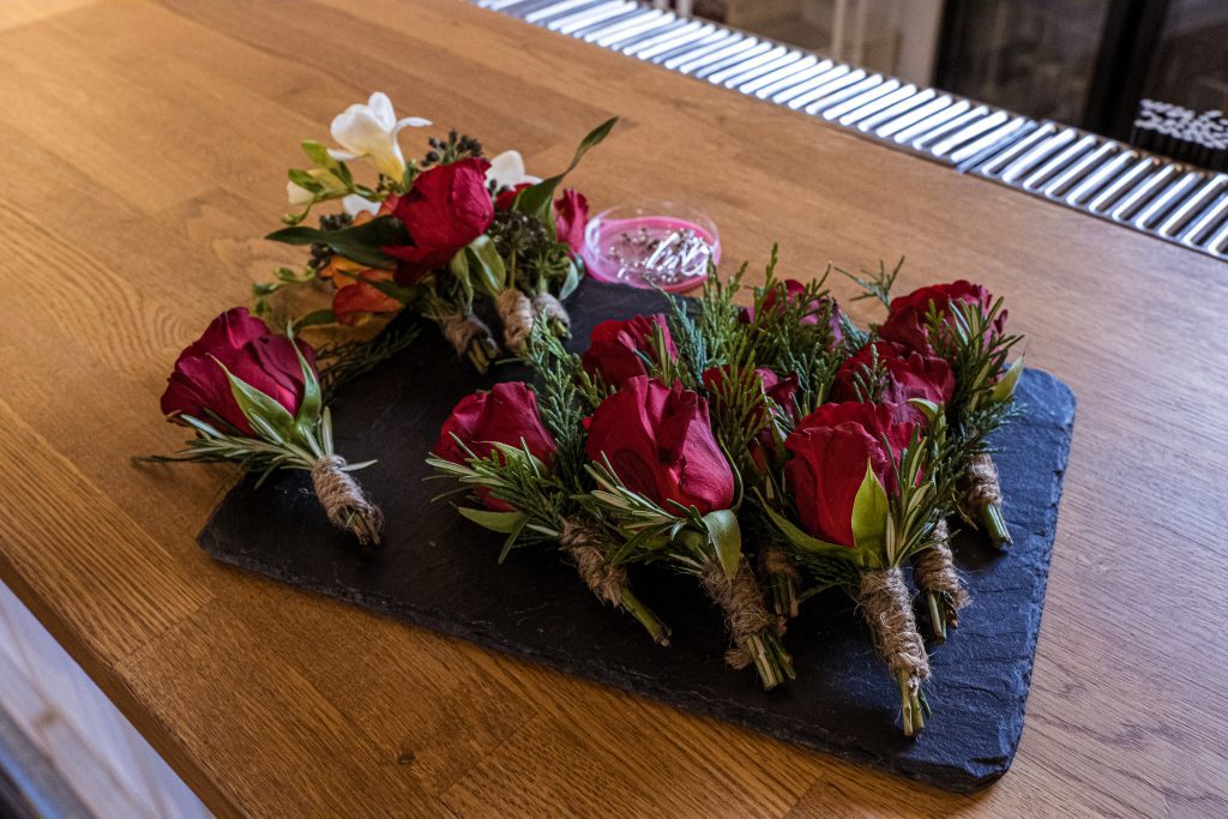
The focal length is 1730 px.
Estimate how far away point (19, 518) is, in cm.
80.0
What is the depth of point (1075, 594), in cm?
73.0
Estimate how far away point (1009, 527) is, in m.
0.745
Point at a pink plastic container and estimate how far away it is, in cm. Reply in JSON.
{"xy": [651, 246], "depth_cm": 95.4}
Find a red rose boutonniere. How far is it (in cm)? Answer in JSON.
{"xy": [263, 413], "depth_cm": 77.2}
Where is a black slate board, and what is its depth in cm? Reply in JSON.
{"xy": [606, 637], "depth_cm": 71.2}
